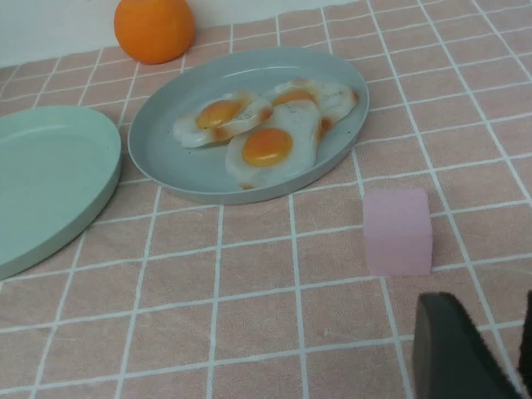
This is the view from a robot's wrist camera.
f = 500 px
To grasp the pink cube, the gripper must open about 1.6 inches.
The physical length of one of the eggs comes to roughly 3.6 inches.
